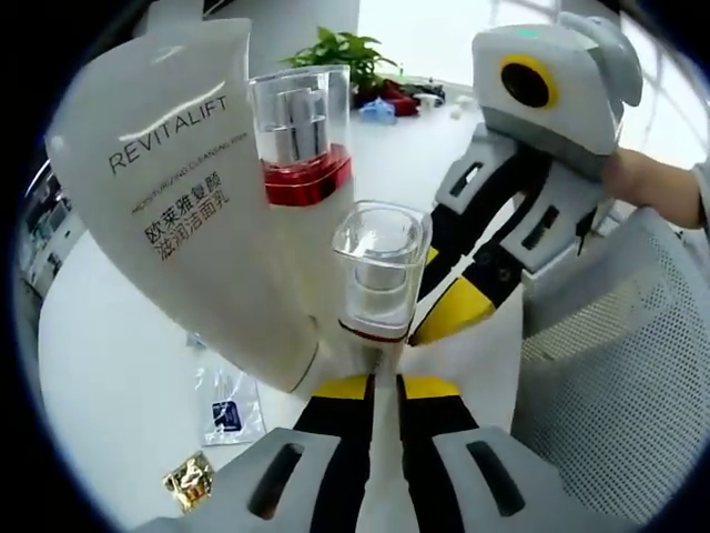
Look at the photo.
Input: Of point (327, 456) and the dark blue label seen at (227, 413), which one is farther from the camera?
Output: the dark blue label seen at (227, 413)
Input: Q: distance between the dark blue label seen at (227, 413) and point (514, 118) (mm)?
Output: 249 mm
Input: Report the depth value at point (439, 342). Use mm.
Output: 171 mm
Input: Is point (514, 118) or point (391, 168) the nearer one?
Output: point (514, 118)
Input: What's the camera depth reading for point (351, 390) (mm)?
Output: 92 mm
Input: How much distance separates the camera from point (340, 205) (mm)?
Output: 85 mm
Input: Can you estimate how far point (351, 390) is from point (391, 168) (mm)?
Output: 357 mm
